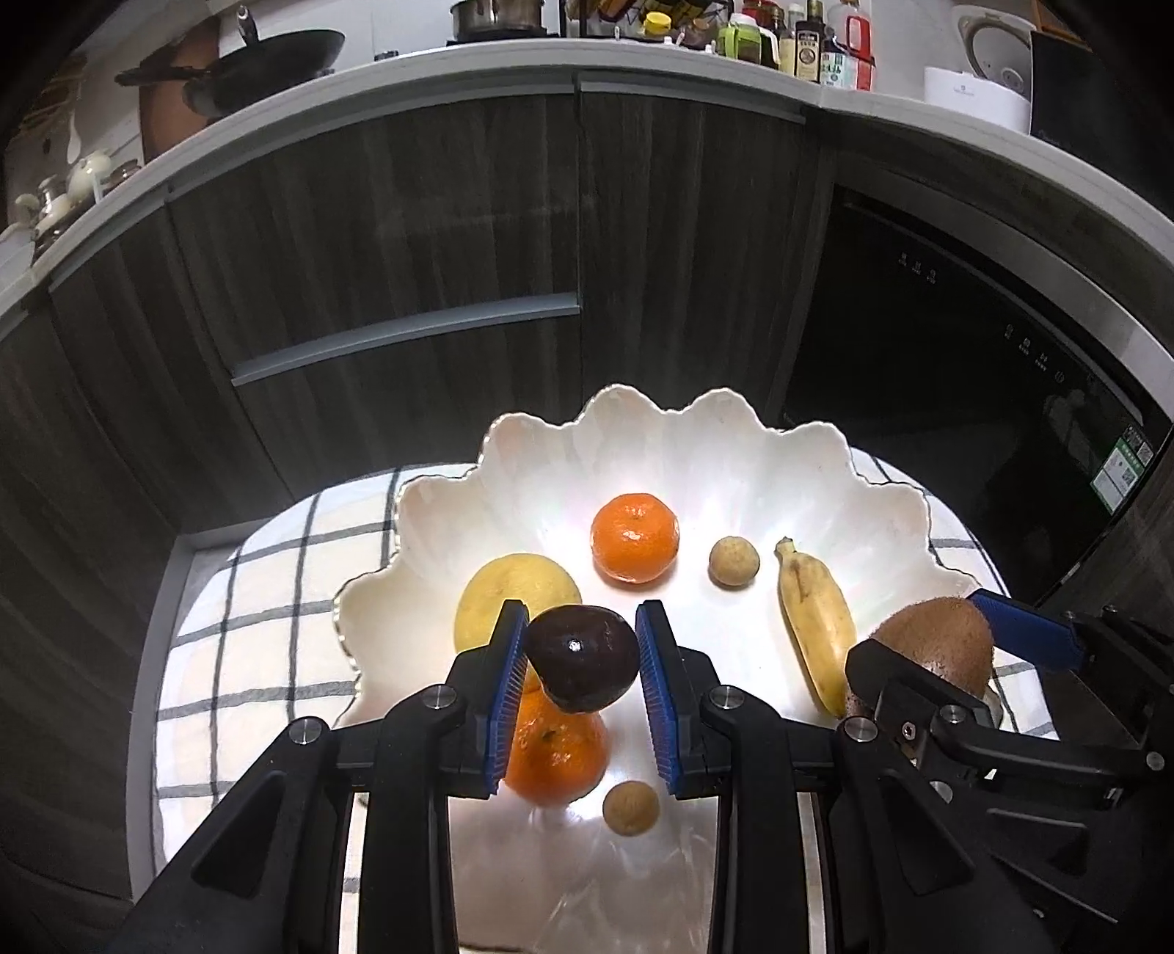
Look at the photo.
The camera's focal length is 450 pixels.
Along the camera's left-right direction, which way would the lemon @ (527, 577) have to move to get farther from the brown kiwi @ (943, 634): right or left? left
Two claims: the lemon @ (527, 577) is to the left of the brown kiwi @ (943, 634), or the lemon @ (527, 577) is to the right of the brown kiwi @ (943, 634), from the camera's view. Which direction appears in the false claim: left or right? right
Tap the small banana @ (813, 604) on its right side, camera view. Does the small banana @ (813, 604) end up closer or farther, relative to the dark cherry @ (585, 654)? closer
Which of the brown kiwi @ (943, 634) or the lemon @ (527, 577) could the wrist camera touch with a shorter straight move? the brown kiwi
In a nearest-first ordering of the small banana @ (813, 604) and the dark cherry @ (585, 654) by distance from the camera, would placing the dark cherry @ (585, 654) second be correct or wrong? wrong
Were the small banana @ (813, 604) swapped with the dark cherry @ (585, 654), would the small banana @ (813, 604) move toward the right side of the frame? no
